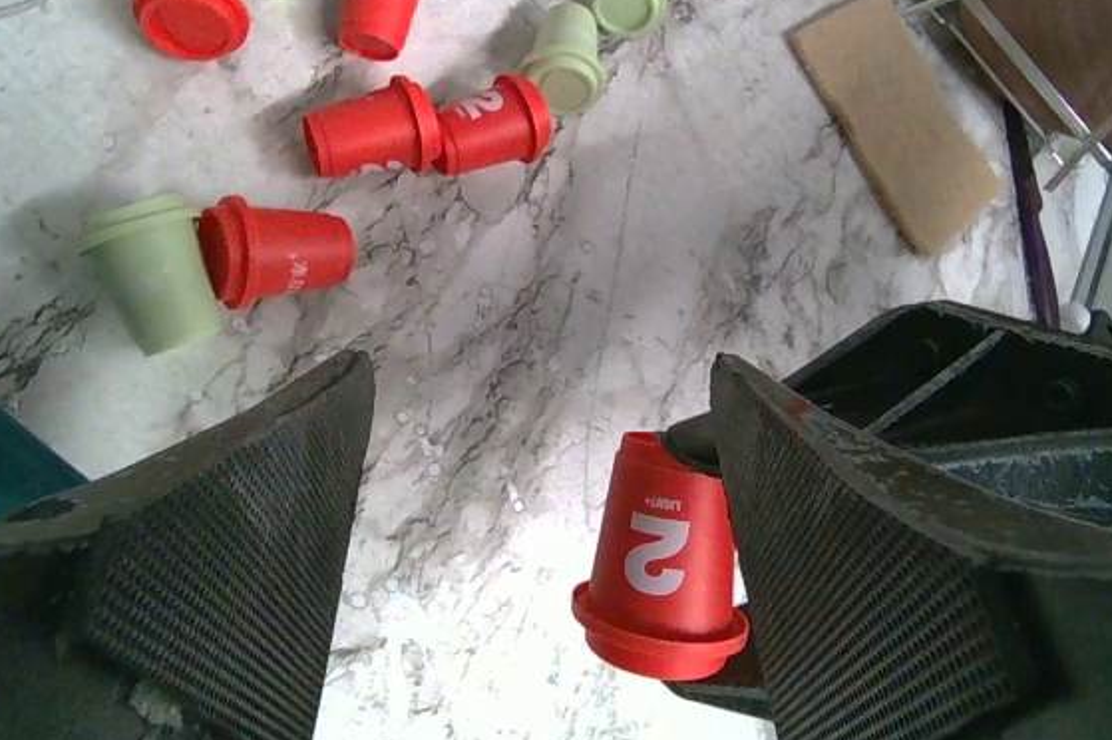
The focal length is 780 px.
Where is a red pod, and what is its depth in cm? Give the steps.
Location: (657, 611)
Edges: (642, 673), (704, 476)
Apparent size = √((704 − 642)² + (673 − 476)²) = 207 px
Actual size ≈ 3.8 cm
Distance = focal length × actual size ÷ apparent size = 780 × 3.8 ÷ 207 = 14.3 cm
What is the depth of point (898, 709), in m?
0.07
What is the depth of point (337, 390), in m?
0.13
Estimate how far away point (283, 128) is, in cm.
28.4
